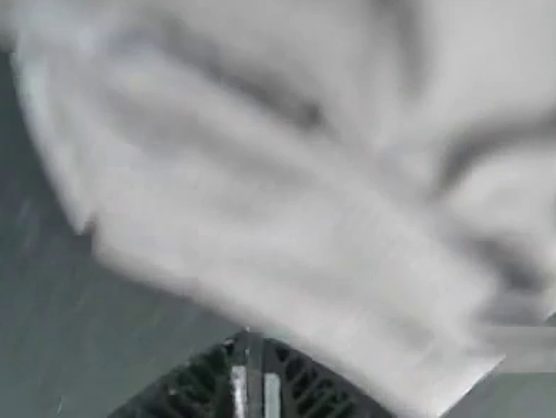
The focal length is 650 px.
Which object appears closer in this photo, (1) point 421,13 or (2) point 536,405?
(1) point 421,13

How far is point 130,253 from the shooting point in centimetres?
17.4

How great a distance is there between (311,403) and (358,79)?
78 mm

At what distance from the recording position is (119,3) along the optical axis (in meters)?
0.146

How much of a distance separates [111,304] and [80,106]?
0.059m

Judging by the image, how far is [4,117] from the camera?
6.38 inches

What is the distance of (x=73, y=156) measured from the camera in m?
0.162

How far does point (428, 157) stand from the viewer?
15.5 cm

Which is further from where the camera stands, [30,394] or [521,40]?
[30,394]

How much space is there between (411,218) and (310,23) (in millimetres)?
51

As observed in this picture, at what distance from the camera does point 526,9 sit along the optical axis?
0.448ft

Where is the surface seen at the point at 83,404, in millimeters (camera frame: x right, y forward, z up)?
(-61, 202, -62)

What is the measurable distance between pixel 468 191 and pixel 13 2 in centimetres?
11.3

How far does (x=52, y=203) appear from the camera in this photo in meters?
0.171

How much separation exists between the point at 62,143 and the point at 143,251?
34mm

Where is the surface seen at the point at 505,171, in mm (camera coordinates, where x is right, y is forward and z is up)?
(52, 150, 8)

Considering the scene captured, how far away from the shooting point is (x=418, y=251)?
0.518 ft

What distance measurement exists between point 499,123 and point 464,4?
0.027m

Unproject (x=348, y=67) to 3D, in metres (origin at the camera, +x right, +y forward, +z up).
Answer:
(0.016, 0.151, 0.032)

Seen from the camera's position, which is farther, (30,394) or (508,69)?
(30,394)

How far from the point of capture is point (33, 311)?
18.7 centimetres
